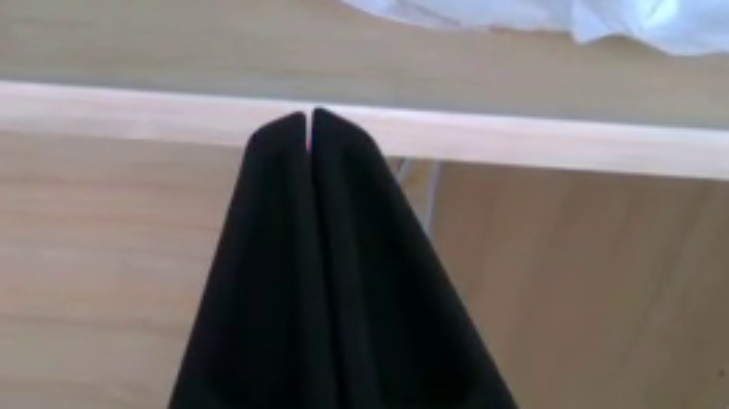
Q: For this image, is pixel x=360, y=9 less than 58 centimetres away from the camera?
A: Yes.
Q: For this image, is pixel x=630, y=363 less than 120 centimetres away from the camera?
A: Yes.
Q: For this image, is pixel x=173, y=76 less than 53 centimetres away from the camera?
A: Yes.
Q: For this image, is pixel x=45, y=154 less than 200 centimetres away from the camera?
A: Yes.
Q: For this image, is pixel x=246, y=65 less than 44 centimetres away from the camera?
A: Yes.
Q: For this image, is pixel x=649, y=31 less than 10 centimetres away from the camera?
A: No.
